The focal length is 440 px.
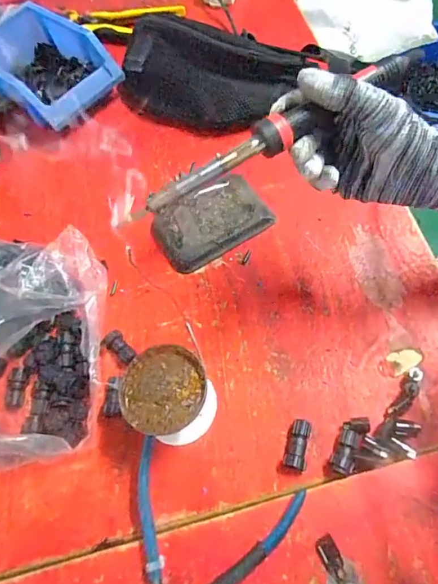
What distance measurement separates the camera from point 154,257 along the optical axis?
1.583ft

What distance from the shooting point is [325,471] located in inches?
14.63

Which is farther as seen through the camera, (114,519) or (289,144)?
(114,519)

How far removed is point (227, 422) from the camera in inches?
15.80

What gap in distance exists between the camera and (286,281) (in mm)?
446

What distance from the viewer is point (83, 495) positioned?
0.40 metres

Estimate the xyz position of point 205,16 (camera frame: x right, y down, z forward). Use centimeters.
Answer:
(-2.2, -42.9, 65.4)

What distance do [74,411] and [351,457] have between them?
0.800ft

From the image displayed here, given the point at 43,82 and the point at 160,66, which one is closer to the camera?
the point at 160,66

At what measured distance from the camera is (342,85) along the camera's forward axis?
26.8 centimetres

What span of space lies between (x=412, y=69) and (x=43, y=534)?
160.5 cm

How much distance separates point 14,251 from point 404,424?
407mm

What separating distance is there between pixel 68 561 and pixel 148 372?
6.13 inches

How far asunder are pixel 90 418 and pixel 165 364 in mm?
103

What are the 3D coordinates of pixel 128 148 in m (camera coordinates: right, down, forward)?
(-0.113, -0.181, 0.551)

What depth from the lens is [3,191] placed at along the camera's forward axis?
21.89 inches

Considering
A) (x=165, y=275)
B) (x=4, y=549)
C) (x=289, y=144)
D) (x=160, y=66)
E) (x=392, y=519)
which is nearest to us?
(x=289, y=144)

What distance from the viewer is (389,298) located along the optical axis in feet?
1.39

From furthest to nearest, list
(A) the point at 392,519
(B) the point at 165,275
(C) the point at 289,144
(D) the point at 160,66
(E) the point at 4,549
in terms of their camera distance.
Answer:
(D) the point at 160,66, (B) the point at 165,275, (E) the point at 4,549, (A) the point at 392,519, (C) the point at 289,144

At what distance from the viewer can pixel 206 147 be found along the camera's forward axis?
0.54 metres

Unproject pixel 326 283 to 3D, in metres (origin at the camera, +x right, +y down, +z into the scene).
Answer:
(0.109, -0.010, 0.440)

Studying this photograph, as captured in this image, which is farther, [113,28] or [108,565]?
[113,28]

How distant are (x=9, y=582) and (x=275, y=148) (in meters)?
0.38
